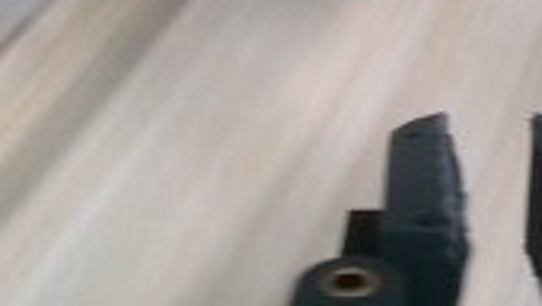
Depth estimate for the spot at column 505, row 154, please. approx. 18.0 centimetres
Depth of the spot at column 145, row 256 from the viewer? approx. 17.0 centimetres
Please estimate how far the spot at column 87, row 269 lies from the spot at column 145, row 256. approx. 1.2 centimetres
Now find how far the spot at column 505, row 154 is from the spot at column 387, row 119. approx. 3.4 centimetres
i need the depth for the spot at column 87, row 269 approx. 16.9 centimetres
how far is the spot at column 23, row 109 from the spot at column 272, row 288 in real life approx. 7.6 centimetres
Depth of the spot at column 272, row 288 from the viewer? approx. 16.5 centimetres
